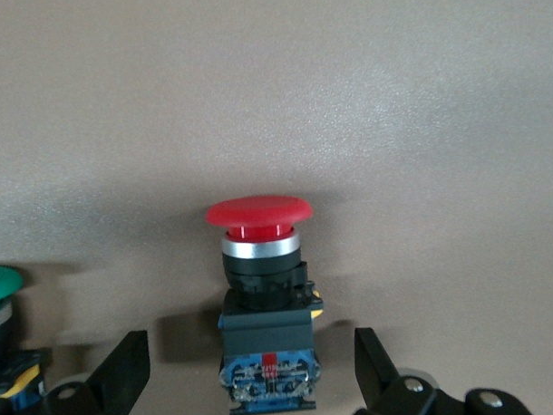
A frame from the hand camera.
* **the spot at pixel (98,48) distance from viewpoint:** 140 mm.
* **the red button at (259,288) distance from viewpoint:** 126 mm.
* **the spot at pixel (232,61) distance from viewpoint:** 142 mm.
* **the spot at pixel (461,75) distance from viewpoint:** 144 mm.
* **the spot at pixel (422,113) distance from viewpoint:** 145 mm.
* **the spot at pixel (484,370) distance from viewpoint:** 158 mm.
